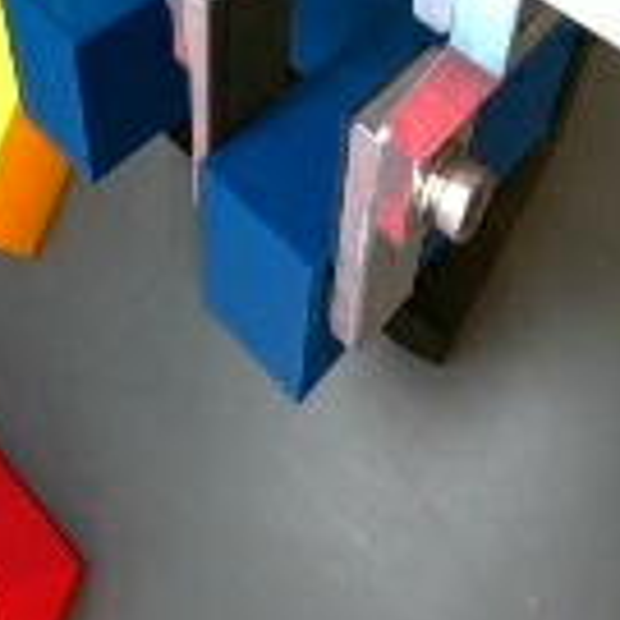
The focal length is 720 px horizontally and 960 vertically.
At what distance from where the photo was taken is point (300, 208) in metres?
0.148

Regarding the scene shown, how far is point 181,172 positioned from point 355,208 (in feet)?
0.491

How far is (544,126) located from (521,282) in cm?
3.4

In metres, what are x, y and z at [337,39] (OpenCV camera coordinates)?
(0.007, -0.056, 0.206)

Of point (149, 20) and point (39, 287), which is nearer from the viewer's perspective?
point (149, 20)

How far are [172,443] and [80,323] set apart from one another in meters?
0.054

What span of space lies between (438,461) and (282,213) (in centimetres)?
10.1

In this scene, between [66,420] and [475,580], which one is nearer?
[475,580]

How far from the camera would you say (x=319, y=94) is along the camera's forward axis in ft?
0.550

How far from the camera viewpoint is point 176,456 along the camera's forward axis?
0.252 m

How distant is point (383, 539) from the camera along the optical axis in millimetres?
225

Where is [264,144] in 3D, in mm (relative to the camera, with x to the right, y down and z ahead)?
(-10, -26, 156)

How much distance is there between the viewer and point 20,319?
283mm

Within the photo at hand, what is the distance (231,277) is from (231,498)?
0.331ft

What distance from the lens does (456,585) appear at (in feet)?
0.709

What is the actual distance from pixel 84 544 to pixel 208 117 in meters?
0.161

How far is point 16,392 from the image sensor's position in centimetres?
28.0

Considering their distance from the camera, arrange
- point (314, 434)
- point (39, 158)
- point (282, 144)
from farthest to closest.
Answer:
point (39, 158) > point (314, 434) > point (282, 144)

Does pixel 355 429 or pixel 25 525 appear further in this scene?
pixel 25 525

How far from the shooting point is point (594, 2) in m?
0.073

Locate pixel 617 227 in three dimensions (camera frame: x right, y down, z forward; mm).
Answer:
(86, -17, 211)

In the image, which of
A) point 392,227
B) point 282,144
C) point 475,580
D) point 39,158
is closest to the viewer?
point 392,227

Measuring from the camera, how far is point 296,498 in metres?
0.236
